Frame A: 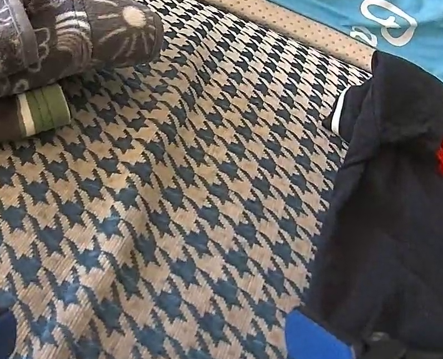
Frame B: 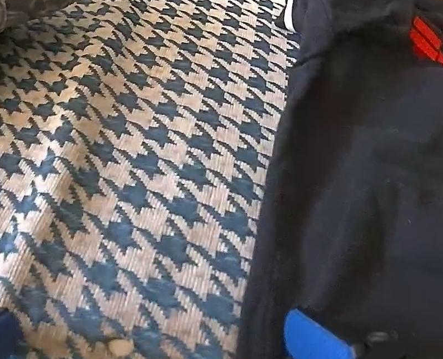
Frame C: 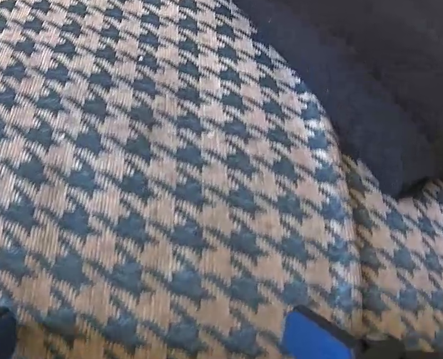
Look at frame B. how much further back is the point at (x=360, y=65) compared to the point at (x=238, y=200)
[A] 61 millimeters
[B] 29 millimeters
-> [A] 61 millimeters
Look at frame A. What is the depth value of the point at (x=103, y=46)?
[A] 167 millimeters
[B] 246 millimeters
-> [B] 246 millimeters
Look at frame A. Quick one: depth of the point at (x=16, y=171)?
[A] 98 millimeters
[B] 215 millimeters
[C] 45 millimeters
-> [B] 215 millimeters
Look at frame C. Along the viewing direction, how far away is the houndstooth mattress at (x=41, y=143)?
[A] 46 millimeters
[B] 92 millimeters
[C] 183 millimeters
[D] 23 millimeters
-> [C] 183 millimeters
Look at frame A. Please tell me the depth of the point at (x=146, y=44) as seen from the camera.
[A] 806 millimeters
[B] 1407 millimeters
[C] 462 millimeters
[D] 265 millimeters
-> [D] 265 millimeters
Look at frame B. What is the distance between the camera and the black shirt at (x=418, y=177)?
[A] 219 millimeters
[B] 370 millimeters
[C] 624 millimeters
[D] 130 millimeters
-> [A] 219 millimeters
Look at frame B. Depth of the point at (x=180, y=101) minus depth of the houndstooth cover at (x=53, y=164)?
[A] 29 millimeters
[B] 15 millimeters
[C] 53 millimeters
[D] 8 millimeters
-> [C] 53 millimeters
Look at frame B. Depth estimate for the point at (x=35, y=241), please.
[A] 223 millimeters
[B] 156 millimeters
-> [B] 156 millimeters
